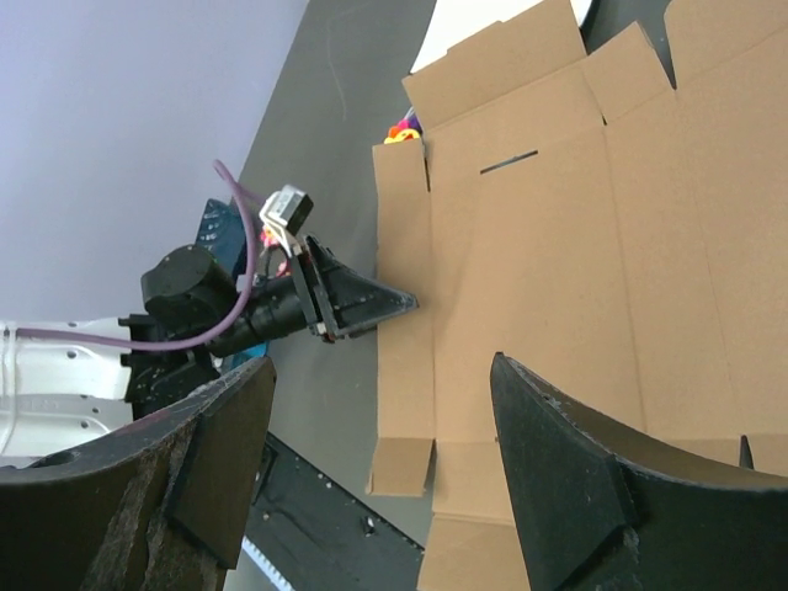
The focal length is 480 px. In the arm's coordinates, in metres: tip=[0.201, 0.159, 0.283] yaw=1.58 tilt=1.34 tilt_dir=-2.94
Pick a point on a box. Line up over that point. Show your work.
Box: pixel (589, 224)
Spot straight below the gripper: (621, 444)
Offset right in the image: about 0.007 m (measured parallel to the ground, though from here the point appears left of the landing spot)
Offset up in the image: about 0.179 m
Image right, in the arm's axes = (cos(yaw), sin(yaw)) = (cos(1.58), sin(1.58)) = (-0.009, 1.000)
Image up, in the arm's axes = (-sin(yaw), cos(yaw)) = (-1.000, -0.009)
Move = offset right * image right + offset up * image up = 0.007 * (-0.009, 1.000) + 0.179 * (-1.000, -0.009) = (-0.179, 0.005) m
Goal = tip + move = (0.201, 0.159) + (-0.179, 0.005) = (0.022, 0.164) m
Length of the move = sqrt((-0.179)^2 + 0.005^2) = 0.179 m
Lined up already (within 0.02 m)? 0.179 >= 0.02, so no
